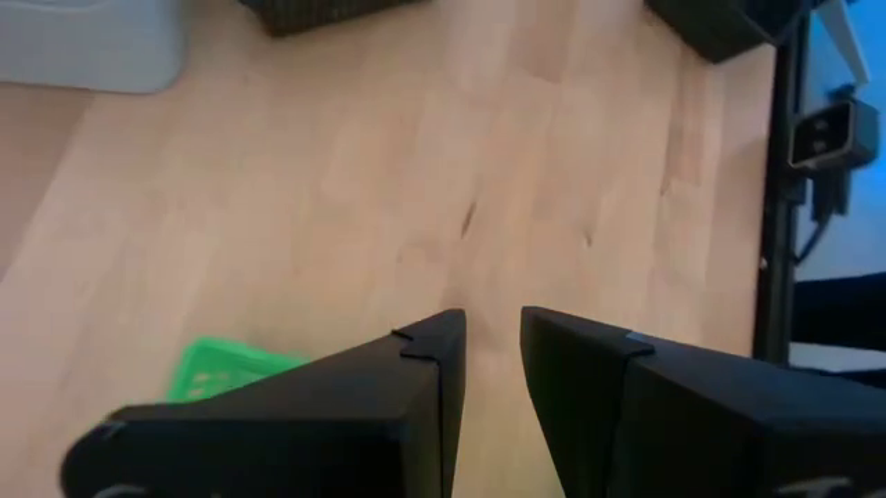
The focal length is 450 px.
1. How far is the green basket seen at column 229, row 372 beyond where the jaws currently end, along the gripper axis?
9.7 centimetres.
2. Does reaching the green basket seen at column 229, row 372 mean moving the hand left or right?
Left.
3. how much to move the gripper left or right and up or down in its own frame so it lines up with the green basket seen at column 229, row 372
12.2 centimetres to the left / 7.9 centimetres down.
